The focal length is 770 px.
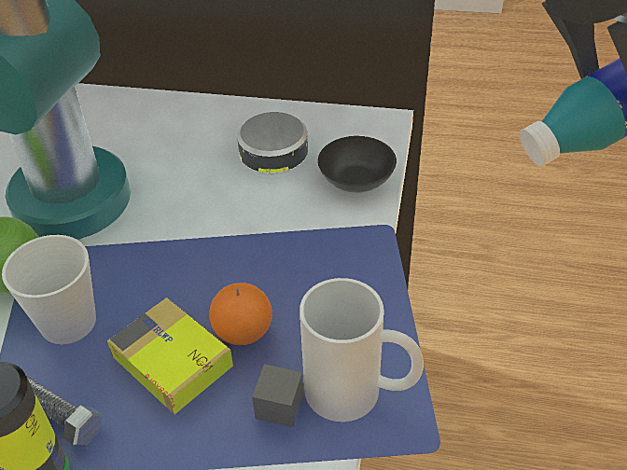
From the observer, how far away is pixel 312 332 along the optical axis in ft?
1.99

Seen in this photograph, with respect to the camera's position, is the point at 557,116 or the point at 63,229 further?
the point at 63,229

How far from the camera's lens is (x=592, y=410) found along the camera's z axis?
149.5 centimetres

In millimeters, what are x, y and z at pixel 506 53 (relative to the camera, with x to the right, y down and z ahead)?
(592, -558, 2387)

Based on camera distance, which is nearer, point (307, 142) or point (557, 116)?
point (557, 116)

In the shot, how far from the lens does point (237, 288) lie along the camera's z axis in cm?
70.7

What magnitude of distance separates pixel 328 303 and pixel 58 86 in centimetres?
34.0

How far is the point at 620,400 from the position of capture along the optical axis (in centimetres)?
151.0

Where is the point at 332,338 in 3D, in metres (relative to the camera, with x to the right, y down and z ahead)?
(0.017, 0.094, 0.700)

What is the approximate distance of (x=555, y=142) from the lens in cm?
54.7

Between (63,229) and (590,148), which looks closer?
(590,148)

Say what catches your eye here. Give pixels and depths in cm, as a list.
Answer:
- box [171,354]: 70.3 cm
- bowl [356,163]: 92.6 cm
- bottle [610,102]: 53.8 cm
- can [272,143]: 90.9 cm

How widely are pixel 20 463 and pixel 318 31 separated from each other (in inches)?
29.54

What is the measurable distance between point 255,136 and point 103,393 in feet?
1.19

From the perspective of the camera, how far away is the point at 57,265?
75.4 cm

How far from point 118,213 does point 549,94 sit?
167.4 cm

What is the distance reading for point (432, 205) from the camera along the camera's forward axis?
75.32 inches

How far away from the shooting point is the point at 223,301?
0.71m
